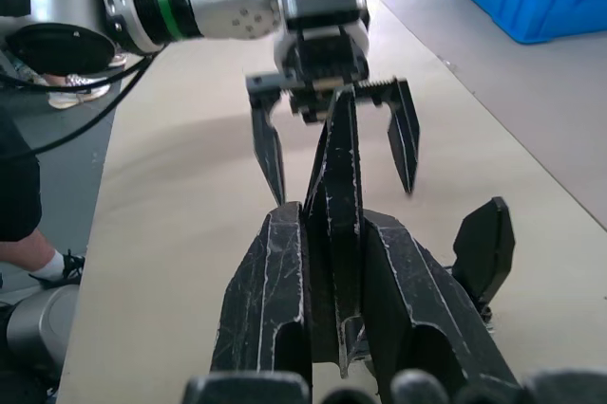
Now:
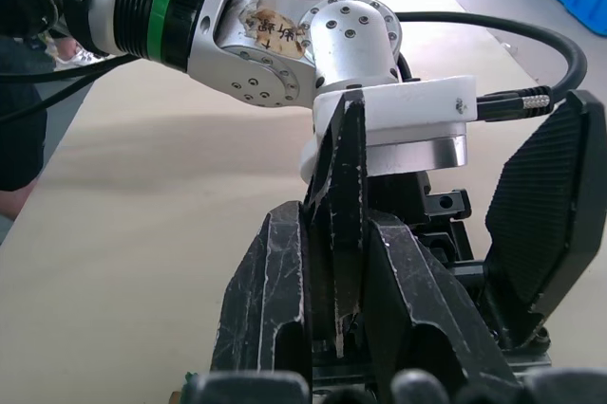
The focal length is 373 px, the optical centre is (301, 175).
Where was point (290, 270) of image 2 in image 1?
on the gripper
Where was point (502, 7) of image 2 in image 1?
[442, 24]
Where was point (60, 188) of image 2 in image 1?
[122, 237]
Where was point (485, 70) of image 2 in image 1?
[432, 88]
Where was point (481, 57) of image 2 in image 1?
[428, 76]
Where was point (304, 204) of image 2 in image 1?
on the gripper
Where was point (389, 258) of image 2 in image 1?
on the gripper
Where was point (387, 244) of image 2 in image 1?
on the gripper
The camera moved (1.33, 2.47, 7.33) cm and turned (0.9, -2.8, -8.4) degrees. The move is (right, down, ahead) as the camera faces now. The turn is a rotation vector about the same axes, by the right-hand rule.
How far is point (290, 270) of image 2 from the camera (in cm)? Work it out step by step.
In image 1: it moves with the camera, so can't triangulate
Depth by eye ≈ 6.4 cm
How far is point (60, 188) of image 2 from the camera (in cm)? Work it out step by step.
In image 1: (122, 237)
Lens distortion: small
Corrected for the turn = (122, 237) rotated by (-0.9, 2.8, 8.4) degrees = (136, 217)
Shift in x = 136 - 60 = 76 px
Pixels from centre = 136 - 301 = -165 px
Depth = (focal length × move right - pixels from centre × move ahead) / shift = (373 × 1.33 - (-165) × 7.33) / 76 = (496.09 - (-1209.45)) / 76 = 1705.54 / 76 = 22.4 cm
